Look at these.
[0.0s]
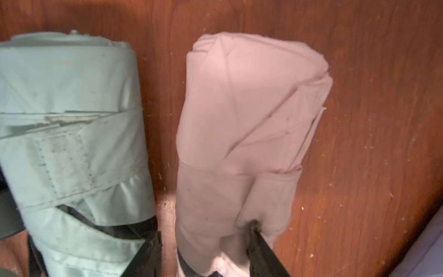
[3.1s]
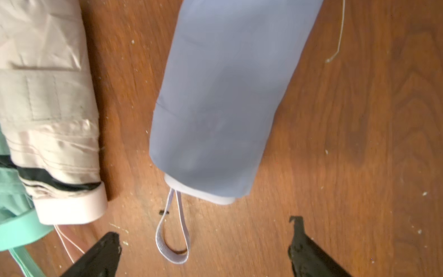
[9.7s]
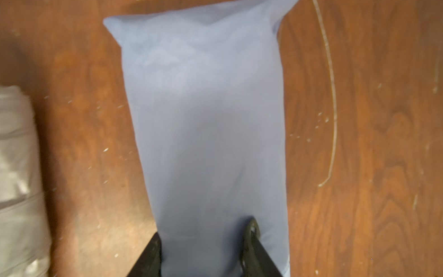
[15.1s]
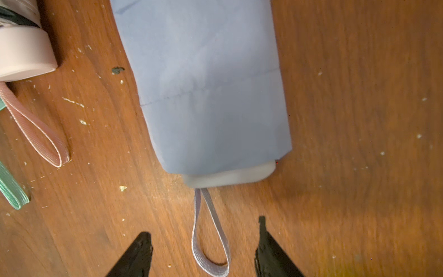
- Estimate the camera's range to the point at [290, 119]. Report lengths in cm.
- about 11.2 centimeters
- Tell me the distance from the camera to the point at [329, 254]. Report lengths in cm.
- about 12.8 centimeters
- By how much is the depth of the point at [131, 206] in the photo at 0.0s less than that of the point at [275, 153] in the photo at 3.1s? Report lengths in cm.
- 5.1 centimeters
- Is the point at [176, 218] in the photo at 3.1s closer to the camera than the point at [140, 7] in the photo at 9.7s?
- no
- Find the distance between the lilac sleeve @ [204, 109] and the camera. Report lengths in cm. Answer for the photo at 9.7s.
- about 10.2 centimeters
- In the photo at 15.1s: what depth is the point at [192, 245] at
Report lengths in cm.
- about 14.2 centimeters
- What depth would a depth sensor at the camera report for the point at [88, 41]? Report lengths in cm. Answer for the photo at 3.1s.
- about 13.2 centimeters
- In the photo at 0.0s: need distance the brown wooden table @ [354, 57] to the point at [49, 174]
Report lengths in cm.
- about 17.2 centimeters
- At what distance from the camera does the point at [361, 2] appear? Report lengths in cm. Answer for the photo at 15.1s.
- about 9.4 centimeters
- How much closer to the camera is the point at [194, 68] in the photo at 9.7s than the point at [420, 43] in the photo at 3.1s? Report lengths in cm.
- 3.3 centimeters
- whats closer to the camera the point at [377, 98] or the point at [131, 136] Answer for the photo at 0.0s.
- the point at [131, 136]
